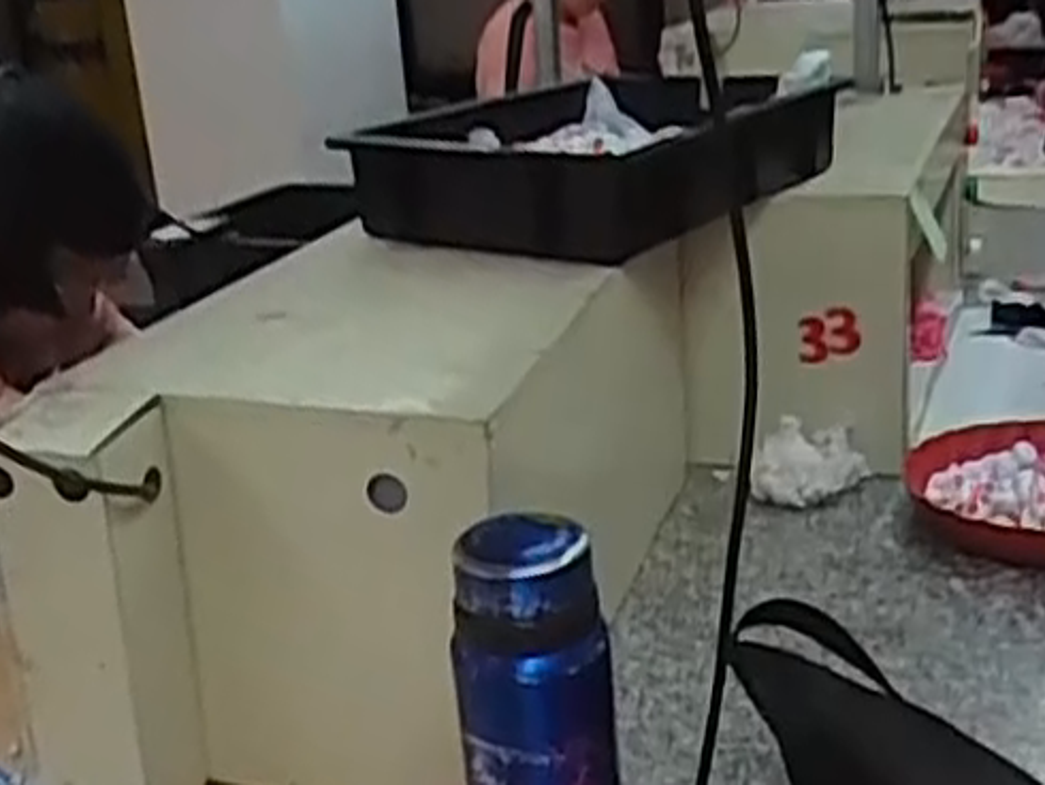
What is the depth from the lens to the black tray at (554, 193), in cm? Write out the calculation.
Edge pixels: (327, 144), (833, 144)
True span across the line of sight: about 45.4 cm
Span in the image = 833 - 327 = 506 px
Focal length: about 1420 px
Distance = focal length * true span / span in the image = 1420 * 45.4 / 506 = 127.4 cm
